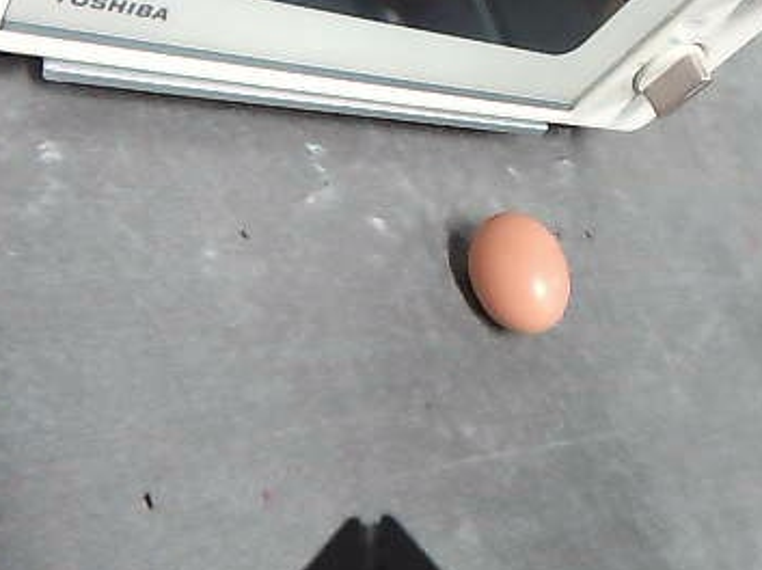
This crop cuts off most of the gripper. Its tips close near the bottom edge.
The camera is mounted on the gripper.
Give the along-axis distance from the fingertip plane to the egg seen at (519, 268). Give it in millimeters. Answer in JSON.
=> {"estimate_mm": 312}
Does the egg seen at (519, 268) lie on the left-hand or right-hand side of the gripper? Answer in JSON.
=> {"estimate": "right"}
